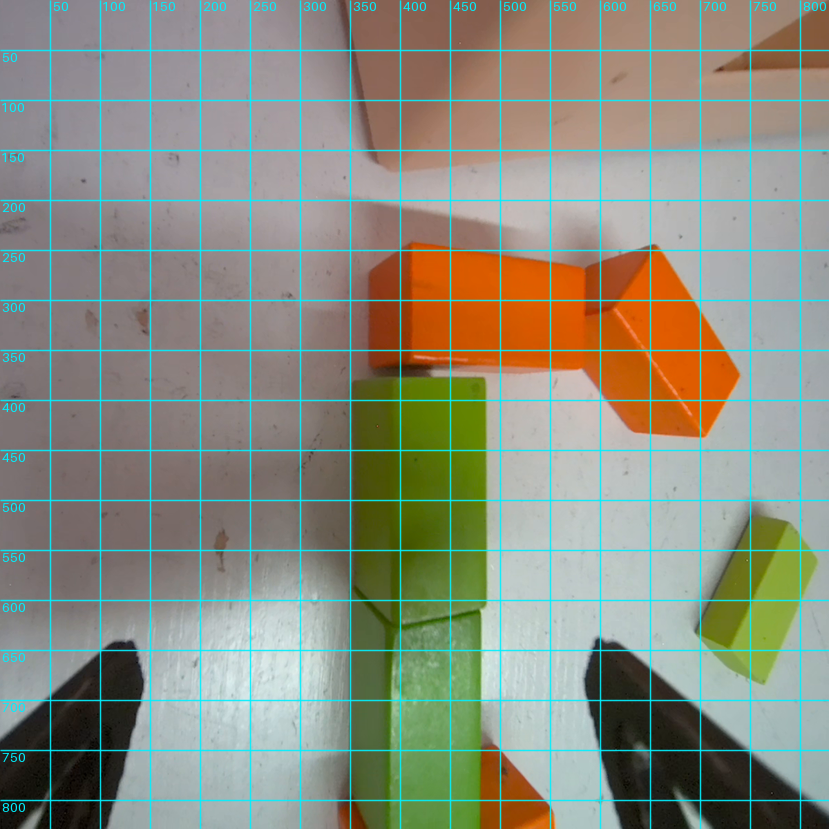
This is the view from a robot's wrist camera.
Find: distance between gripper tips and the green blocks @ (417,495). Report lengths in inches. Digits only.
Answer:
1.6
